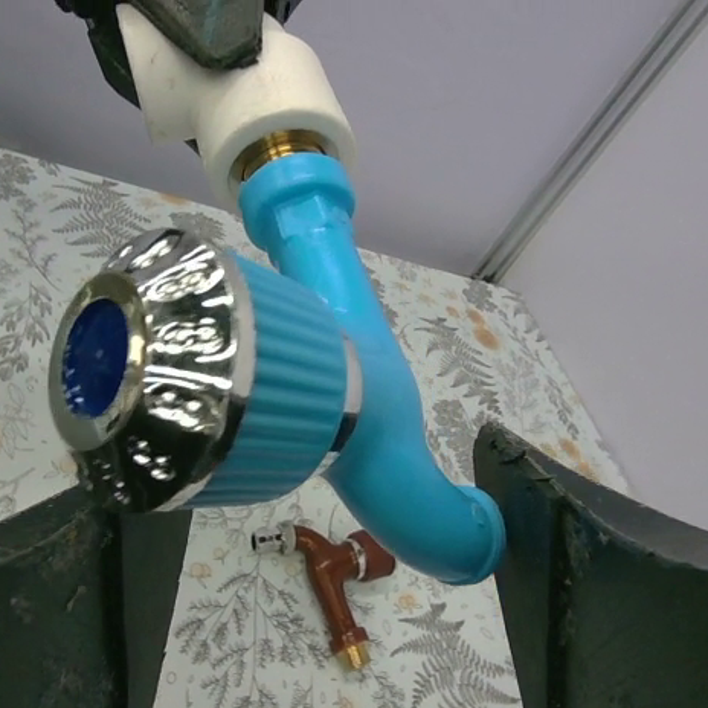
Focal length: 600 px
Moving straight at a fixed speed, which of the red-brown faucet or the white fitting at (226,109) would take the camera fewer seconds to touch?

the white fitting

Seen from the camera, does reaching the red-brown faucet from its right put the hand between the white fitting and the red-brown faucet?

no

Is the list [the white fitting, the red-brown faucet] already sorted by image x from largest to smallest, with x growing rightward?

no

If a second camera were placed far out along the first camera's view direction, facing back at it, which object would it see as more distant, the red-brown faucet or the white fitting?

the white fitting

